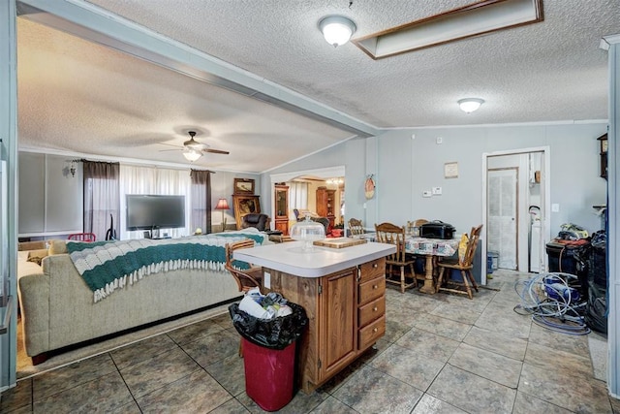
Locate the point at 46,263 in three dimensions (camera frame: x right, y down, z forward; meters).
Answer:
(-2.05, 0.44, 2.19)

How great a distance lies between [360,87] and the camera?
10.5 feet

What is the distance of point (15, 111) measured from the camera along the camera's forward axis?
1789 mm

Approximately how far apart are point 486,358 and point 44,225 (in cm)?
705

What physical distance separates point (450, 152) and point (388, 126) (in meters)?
1.12

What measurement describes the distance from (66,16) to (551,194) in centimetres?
540

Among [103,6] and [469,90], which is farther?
[469,90]

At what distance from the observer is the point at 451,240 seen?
3936 millimetres

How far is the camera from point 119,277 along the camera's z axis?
2.52 m

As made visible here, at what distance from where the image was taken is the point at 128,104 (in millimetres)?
3619

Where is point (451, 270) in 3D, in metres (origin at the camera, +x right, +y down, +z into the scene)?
(2.26, 1.02, 4.47)

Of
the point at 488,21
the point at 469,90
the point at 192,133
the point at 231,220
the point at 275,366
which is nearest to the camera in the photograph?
the point at 275,366

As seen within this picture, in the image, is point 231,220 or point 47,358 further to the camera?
point 231,220

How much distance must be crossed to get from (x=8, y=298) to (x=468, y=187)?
5095 millimetres

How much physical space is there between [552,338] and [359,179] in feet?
12.2

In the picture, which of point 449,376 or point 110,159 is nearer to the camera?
point 449,376

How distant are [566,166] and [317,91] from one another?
3.46 m

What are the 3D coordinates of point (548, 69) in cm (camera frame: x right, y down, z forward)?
(210, -121, 247)

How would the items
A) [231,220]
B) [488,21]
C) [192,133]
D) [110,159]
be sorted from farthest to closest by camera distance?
[231,220] → [110,159] → [192,133] → [488,21]

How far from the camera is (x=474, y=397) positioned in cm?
181

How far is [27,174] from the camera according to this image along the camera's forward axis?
5078 mm

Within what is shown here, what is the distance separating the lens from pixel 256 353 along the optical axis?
5.51 feet

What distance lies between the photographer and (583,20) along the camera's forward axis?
1.82 m
